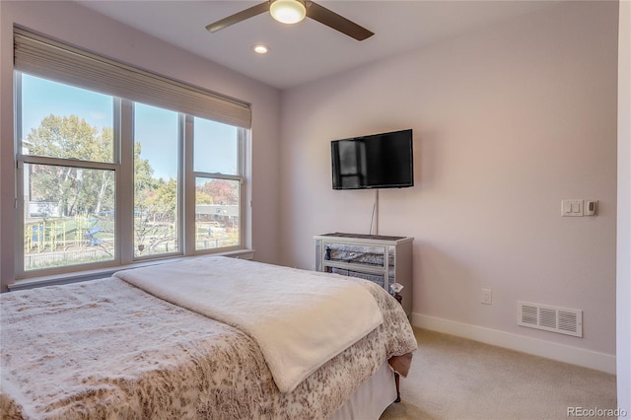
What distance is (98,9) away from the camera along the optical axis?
2.46 m

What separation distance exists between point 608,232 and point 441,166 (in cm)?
126

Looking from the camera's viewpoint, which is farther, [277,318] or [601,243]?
[601,243]

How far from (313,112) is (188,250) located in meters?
2.11

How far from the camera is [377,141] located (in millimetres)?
3115

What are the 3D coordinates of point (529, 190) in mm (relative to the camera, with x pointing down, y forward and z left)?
(-151, 2490, -1682)

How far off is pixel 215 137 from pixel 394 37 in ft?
6.92

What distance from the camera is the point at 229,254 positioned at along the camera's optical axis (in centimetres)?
350

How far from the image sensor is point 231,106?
358 cm

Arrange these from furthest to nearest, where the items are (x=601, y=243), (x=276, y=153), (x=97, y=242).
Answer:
(x=276, y=153) > (x=97, y=242) > (x=601, y=243)

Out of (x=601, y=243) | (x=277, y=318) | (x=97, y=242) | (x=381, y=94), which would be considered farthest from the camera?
(x=381, y=94)

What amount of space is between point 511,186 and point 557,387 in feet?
4.69

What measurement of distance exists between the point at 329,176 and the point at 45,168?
2.55 meters

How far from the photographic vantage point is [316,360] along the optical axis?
1.19 meters

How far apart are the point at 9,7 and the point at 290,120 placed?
2600mm

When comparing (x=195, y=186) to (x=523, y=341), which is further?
(x=195, y=186)

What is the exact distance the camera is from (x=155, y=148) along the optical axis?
3041 mm

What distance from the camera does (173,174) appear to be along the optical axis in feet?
10.5

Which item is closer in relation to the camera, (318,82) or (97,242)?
(97,242)

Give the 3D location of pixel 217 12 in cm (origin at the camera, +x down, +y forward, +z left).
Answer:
(-154, 248, 77)

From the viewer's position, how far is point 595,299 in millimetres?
2250

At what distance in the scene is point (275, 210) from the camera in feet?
13.5

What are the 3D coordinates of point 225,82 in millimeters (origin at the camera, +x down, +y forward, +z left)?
(-1393, 3465, 984)
